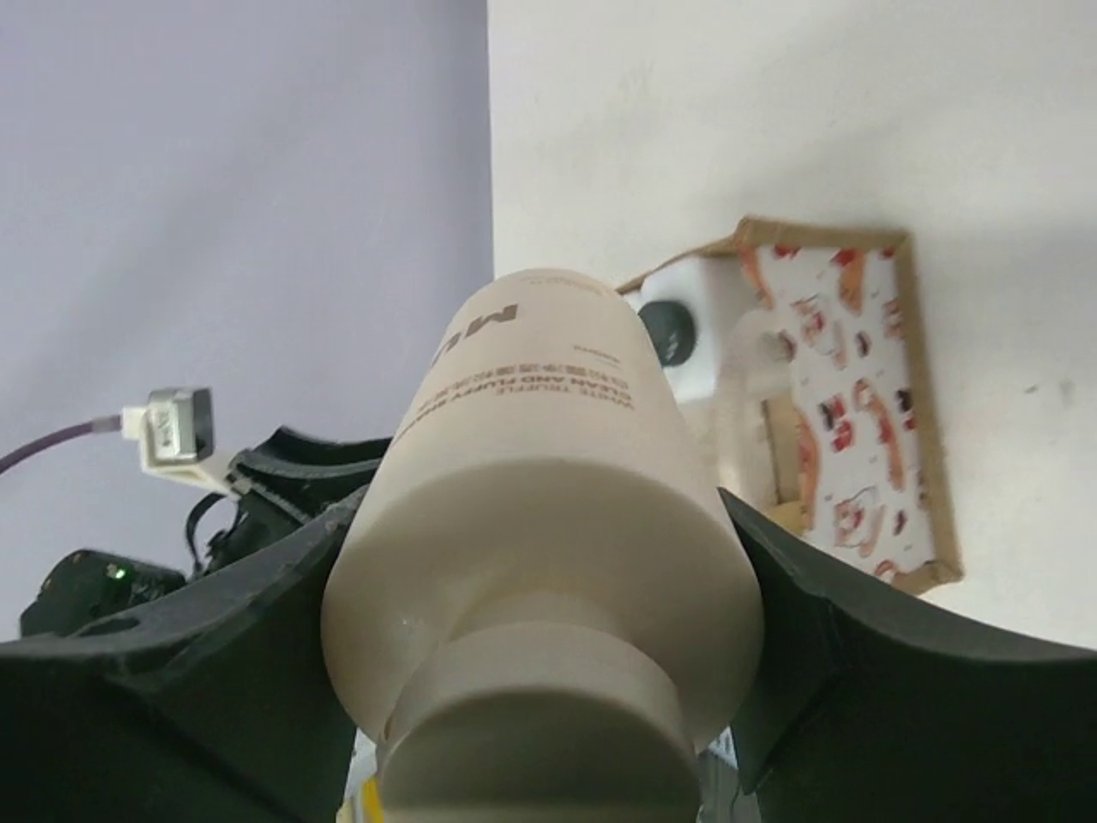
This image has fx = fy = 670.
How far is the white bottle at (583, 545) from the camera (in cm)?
9.3
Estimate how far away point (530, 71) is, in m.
0.721
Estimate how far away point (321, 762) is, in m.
0.096
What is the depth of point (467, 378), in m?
0.122
